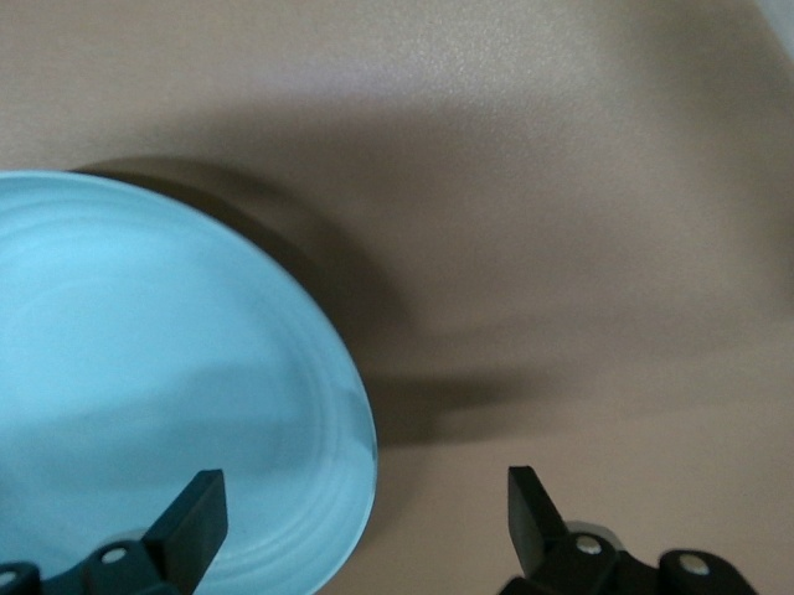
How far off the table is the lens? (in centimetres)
roughly 16.4 cm
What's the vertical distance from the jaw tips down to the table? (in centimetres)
roughly 3.4 cm
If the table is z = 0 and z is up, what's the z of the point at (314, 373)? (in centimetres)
roughly 0.0 cm
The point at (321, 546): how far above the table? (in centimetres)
roughly 1.5 cm
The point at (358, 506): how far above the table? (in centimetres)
roughly 1.6 cm
